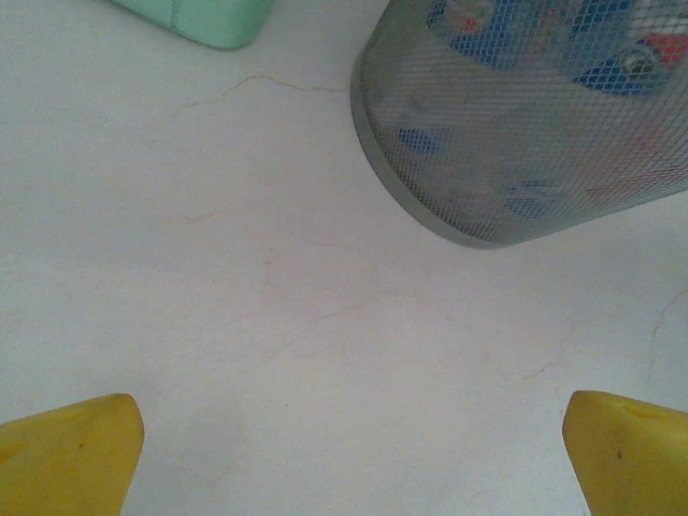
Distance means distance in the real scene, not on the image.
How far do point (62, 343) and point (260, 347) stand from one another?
0.306 feet

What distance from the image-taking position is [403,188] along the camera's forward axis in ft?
0.965

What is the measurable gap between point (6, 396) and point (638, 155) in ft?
1.006

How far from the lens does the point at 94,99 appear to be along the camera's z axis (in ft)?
0.756

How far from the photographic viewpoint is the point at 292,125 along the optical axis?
28.4 cm

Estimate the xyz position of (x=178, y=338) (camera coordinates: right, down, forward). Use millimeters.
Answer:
(-85, 41, 216)

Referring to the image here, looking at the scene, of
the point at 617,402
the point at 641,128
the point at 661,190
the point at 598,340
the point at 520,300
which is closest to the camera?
the point at 617,402

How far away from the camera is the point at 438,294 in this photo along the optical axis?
299 mm

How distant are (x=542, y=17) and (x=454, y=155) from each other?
8.5 cm

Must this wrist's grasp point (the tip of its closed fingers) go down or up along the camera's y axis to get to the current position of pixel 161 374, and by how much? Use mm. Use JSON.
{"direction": "down", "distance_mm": 23}

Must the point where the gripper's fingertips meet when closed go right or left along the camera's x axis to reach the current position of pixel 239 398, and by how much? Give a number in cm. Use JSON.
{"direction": "left", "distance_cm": 5.7}

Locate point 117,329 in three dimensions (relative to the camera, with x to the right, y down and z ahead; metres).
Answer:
(-0.111, 0.035, 0.205)

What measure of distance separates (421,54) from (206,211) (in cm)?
15.0

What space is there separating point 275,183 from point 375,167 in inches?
2.98

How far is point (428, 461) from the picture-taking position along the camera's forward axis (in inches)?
10.19

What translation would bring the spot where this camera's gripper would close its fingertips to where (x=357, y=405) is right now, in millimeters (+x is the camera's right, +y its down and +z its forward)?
(6, 53, 155)

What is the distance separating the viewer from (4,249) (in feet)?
0.634

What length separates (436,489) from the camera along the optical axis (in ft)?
0.840

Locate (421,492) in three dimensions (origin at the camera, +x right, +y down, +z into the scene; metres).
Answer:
(0.046, 0.141, 0.251)

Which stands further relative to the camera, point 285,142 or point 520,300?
point 520,300

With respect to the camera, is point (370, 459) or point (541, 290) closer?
point (370, 459)

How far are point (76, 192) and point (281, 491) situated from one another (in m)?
0.186

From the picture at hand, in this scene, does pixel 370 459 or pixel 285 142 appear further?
pixel 285 142

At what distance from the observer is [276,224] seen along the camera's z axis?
258 millimetres

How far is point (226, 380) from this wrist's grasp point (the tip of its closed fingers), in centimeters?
14.5

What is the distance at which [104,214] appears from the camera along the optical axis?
216 millimetres

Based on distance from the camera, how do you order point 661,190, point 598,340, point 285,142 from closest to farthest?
point 661,190 < point 285,142 < point 598,340
